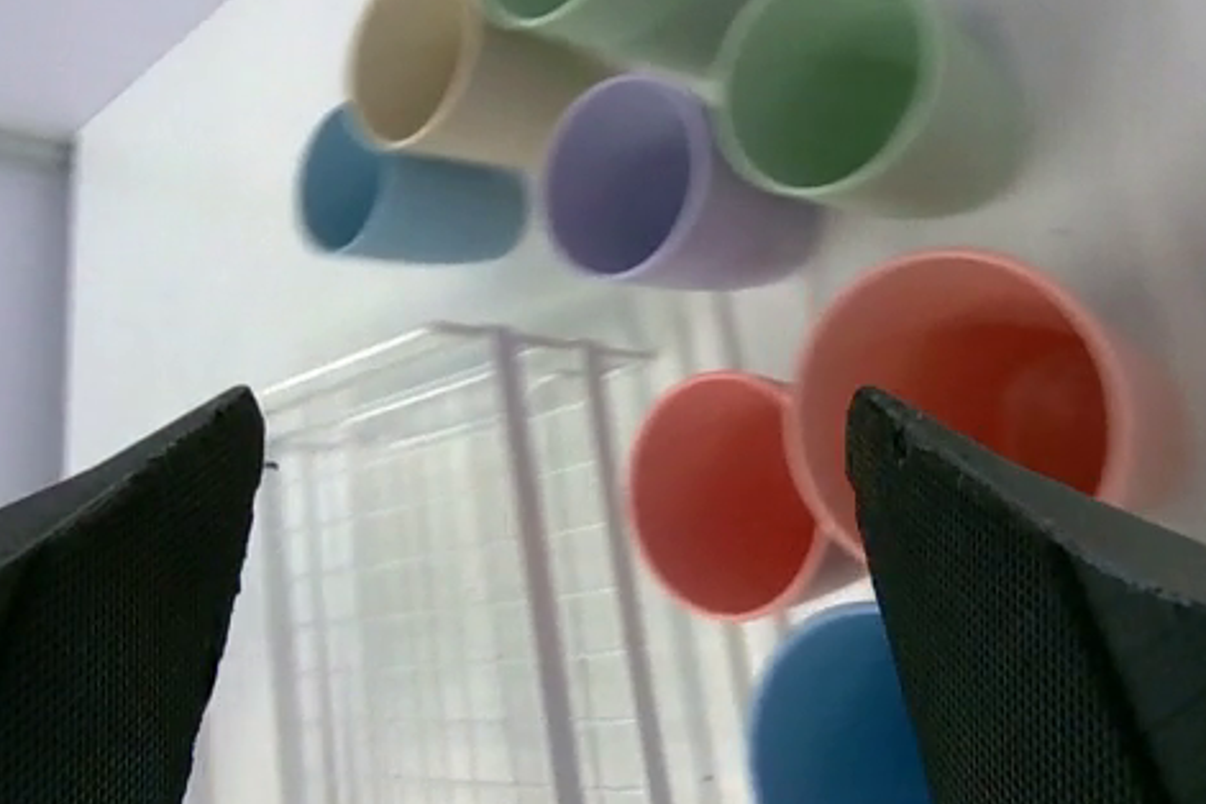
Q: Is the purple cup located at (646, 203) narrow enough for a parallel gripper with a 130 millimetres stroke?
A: Yes.
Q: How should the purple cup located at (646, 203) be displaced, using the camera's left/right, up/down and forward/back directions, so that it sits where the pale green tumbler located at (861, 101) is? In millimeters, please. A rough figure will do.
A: 81 millimetres to the right, 38 millimetres up, 39 millimetres back.
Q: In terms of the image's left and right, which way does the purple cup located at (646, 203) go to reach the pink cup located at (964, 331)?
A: Right.
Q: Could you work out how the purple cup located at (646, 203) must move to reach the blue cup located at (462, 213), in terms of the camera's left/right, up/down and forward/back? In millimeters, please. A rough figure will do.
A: 87 millimetres to the left, 0 millimetres down, 78 millimetres forward.
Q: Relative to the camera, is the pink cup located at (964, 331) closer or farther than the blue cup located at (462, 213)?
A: Closer.
